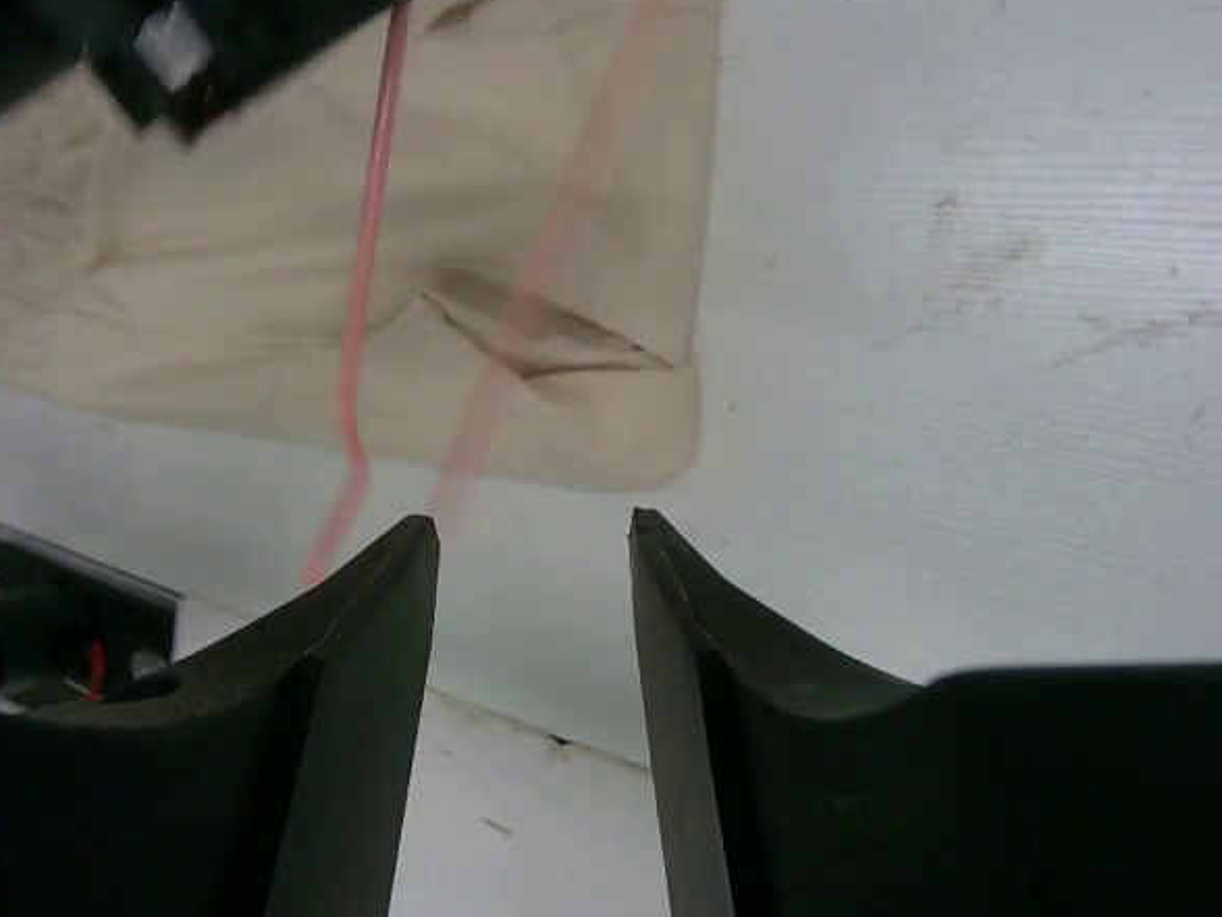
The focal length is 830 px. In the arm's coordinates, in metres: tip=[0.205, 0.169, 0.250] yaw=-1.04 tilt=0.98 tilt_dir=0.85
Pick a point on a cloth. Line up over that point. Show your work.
Cloth: pixel (144, 277)
Spot straight below the gripper: (773, 483)
Error right in the image ≈ -0.332 m
Error up in the image ≈ 0.114 m
Image right, in the arm's axes = (cos(yaw), sin(yaw)) = (cos(-1.04), sin(-1.04)) = (0.506, -0.862)
Image up, in the arm's axes = (-sin(yaw), cos(yaw)) = (0.862, 0.506)
Move = error right × image right + error up × image up = -0.332 × (0.506, -0.862) + 0.114 × (0.862, 0.506) = (-0.070, 0.344) m
Target = tip + move = (0.205, 0.169) + (-0.070, 0.344) = (0.135, 0.513) m
Distance to move = √((-0.070)² + 0.344²) = 0.351 m
Already lined up (within 0.02 m)? 0.351 ≥ 0.02, so no
